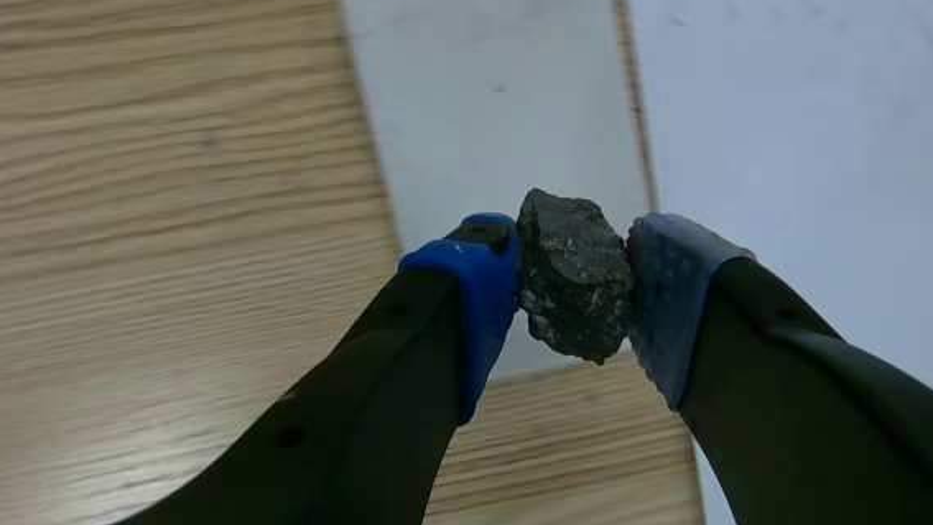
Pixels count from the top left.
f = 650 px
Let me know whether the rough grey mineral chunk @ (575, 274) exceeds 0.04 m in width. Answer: no
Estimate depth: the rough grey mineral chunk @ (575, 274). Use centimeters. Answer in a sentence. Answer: Along the camera's viewing axis, the rough grey mineral chunk @ (575, 274) is 13.0 cm out.
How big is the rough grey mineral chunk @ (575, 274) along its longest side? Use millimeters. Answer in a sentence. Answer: Lengthwise, the rough grey mineral chunk @ (575, 274) comes in at around 33 mm.
